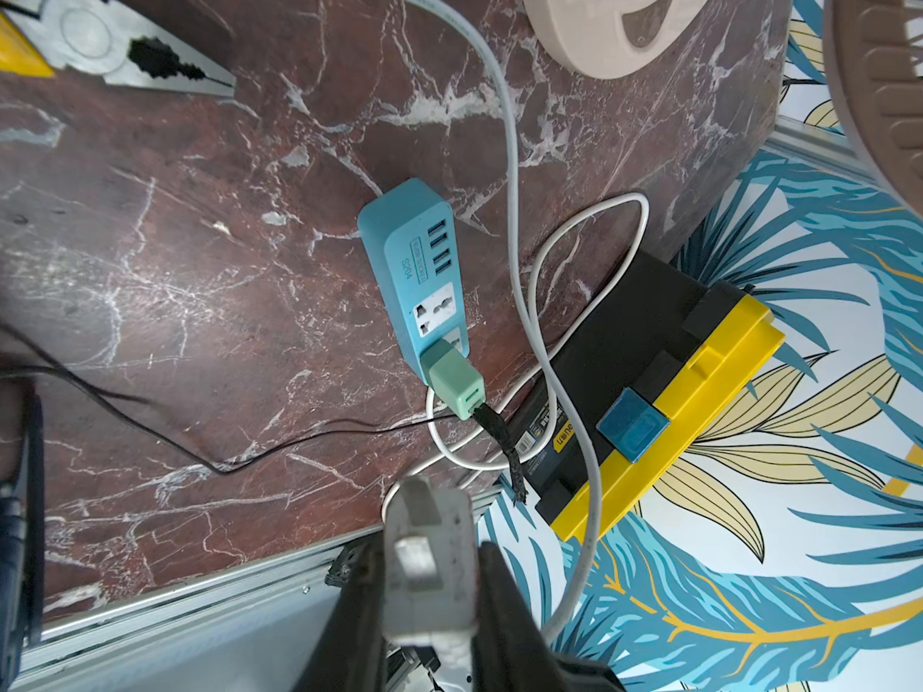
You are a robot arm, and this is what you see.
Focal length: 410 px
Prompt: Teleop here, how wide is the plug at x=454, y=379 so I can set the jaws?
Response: 32 mm or so.

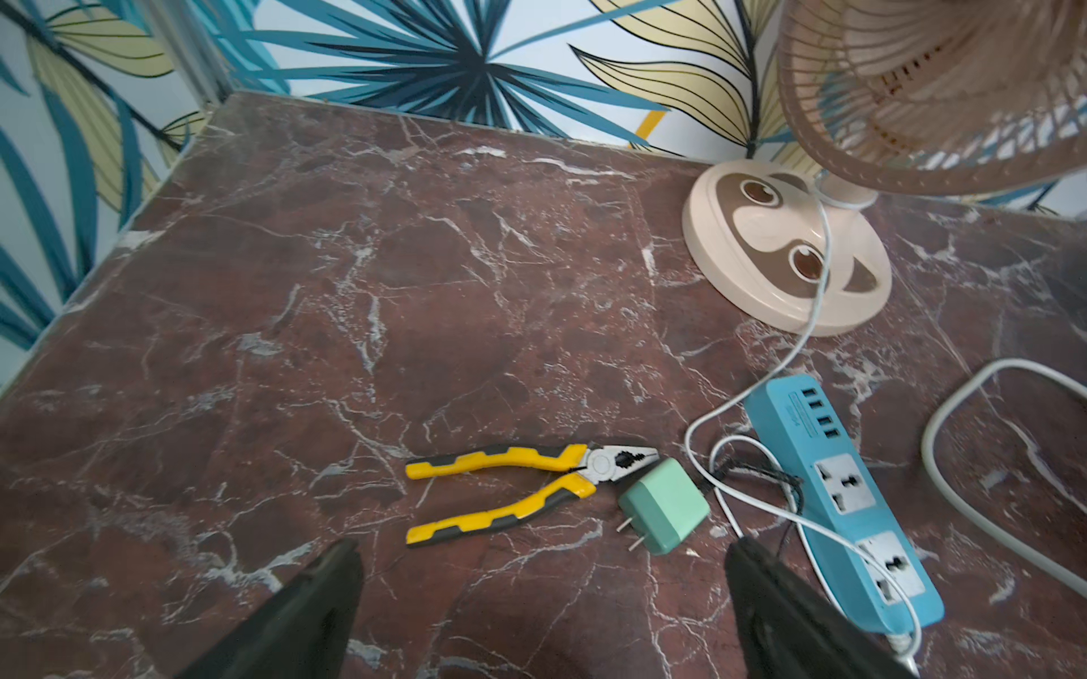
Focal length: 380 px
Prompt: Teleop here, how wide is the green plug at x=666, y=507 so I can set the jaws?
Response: 50 mm or so.

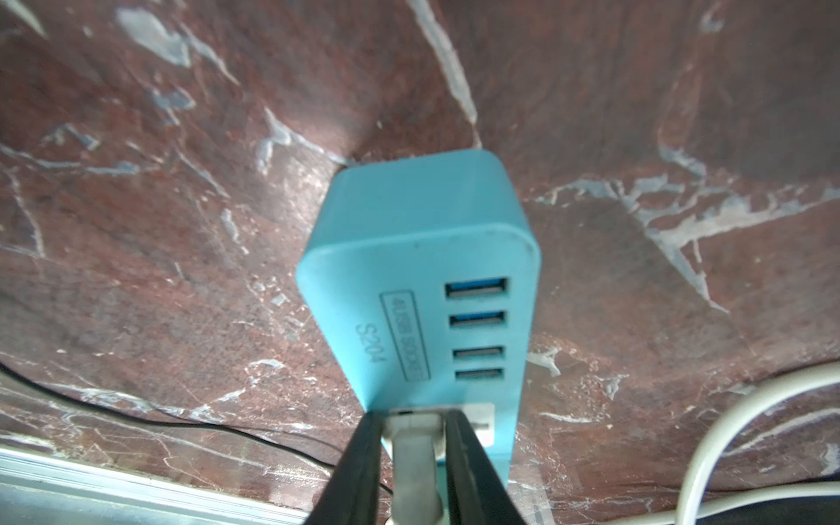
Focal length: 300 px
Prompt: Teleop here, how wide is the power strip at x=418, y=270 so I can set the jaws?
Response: 51 mm or so.

